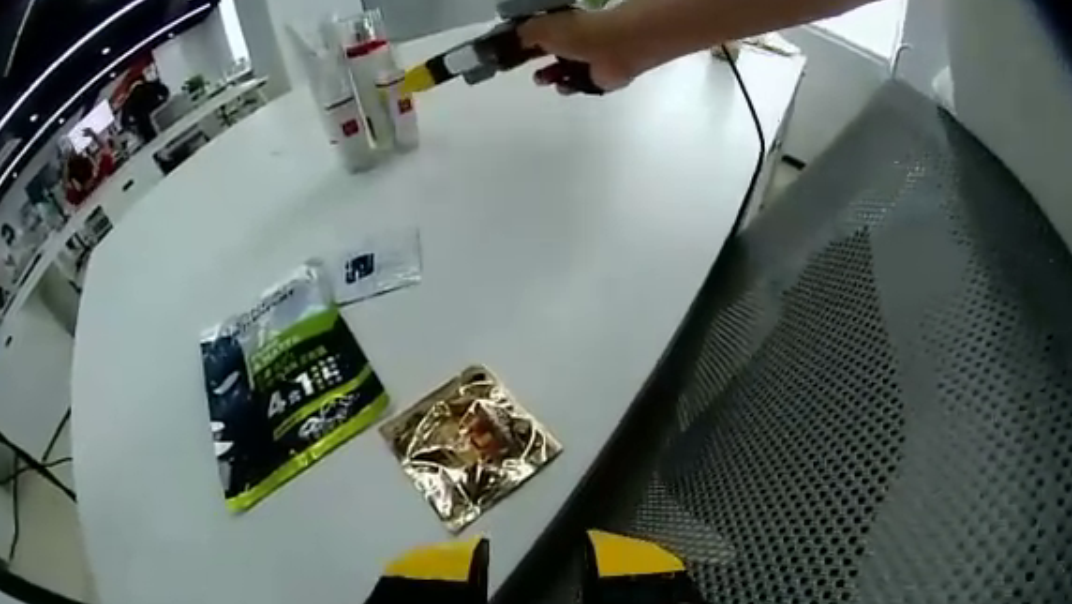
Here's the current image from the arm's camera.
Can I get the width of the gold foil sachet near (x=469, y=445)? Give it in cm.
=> 6.1 centimeters
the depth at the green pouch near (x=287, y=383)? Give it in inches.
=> 7.8 inches
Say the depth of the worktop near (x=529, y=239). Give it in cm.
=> 25.6 centimeters
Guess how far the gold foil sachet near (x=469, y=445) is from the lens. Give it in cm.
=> 17.5 centimeters
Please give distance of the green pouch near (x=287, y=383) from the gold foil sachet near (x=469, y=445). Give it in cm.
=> 11.8 centimeters
